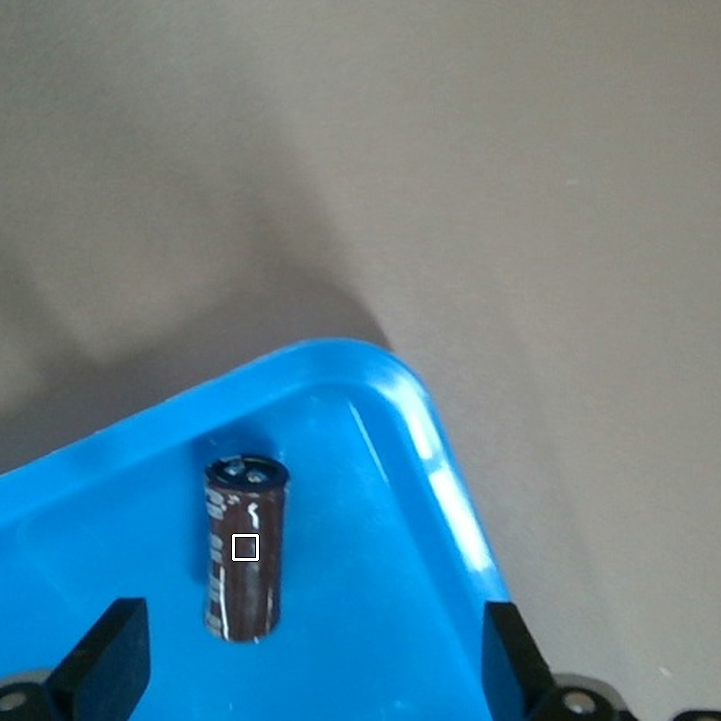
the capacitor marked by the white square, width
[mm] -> roughly 24 mm
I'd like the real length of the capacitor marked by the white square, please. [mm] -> Around 68 mm, longest side.
